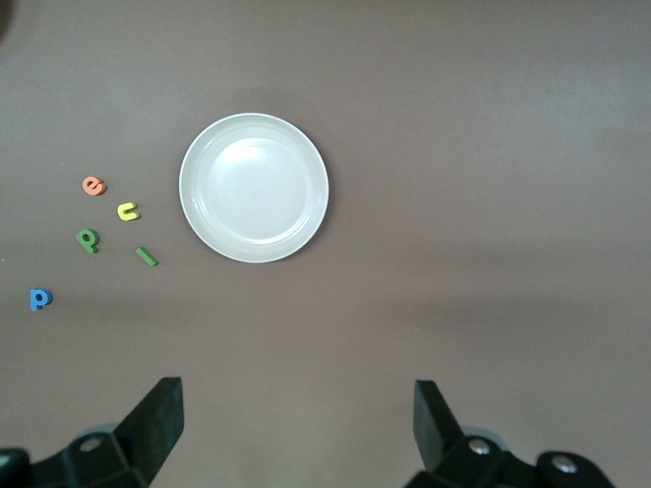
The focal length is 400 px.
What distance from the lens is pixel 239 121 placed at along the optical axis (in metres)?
0.513

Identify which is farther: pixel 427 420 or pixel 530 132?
pixel 530 132

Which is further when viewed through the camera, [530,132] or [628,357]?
[628,357]

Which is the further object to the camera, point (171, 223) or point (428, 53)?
point (171, 223)

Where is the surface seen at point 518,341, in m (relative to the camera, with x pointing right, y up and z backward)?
(0.285, -0.143, -0.587)

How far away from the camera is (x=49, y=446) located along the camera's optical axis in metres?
0.635

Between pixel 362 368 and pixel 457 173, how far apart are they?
318 millimetres

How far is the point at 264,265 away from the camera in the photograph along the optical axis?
569 mm

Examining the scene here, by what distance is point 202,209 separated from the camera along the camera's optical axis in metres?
0.543

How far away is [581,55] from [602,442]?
57.9cm

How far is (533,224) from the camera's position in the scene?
1.814ft

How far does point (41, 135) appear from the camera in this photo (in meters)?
0.534

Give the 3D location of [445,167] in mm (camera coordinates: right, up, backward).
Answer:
(160, 107, -539)

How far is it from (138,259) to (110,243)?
4.6 centimetres

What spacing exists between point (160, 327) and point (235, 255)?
0.564 ft

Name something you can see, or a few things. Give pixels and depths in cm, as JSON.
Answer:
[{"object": "beige plate", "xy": [254, 186], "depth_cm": 54.3}]

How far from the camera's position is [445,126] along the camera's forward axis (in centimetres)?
52.8

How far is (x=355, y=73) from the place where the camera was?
51.5 centimetres
